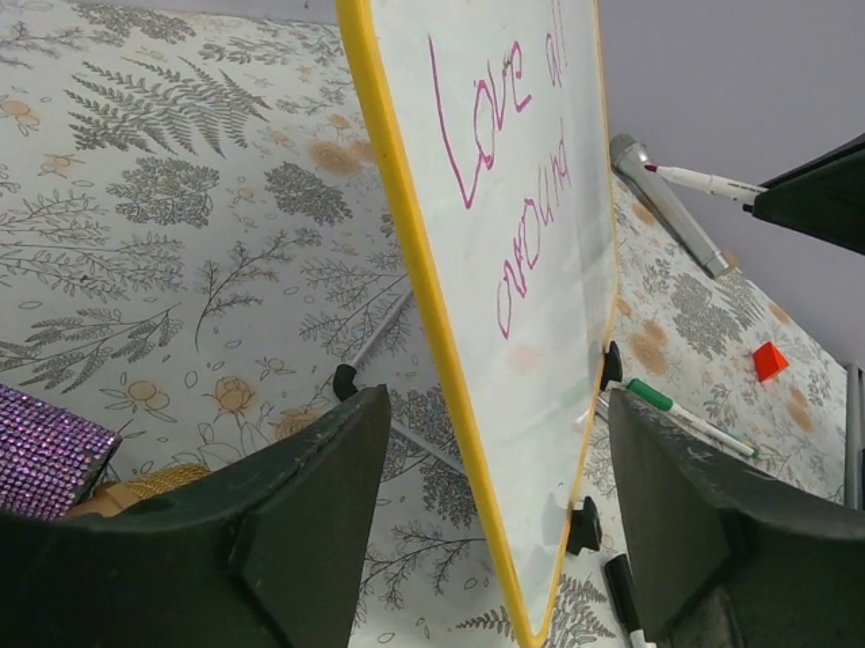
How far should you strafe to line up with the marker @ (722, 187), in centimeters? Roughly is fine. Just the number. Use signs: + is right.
12
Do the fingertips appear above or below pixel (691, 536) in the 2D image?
above
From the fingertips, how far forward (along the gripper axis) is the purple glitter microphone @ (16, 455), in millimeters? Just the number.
8
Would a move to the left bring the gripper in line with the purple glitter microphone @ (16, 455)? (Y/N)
Y
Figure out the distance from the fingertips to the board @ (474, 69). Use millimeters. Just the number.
107
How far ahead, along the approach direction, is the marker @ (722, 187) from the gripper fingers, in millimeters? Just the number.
177
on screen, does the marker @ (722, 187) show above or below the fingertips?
above
